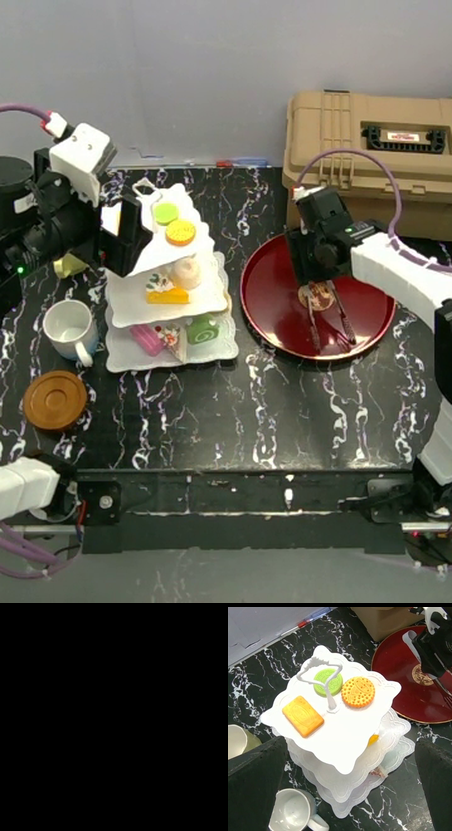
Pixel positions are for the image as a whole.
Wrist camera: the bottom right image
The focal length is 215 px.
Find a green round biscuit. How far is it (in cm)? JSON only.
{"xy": [335, 685], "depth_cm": 30.9}
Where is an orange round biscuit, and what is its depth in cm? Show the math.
Location: (357, 691)
Endpoints: (341, 692), (375, 692)
Size in pixels = 375 - 341 = 34 px
True size ≈ 4.7 cm
Distance from the camera = focal length · true size / size in pixels = 215 · 4.7 / 34 = 29.7 cm
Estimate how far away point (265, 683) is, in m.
0.62
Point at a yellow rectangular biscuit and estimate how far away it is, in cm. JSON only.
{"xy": [303, 715], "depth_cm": 29.4}
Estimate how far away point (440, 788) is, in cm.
10.5
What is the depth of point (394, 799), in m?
0.50
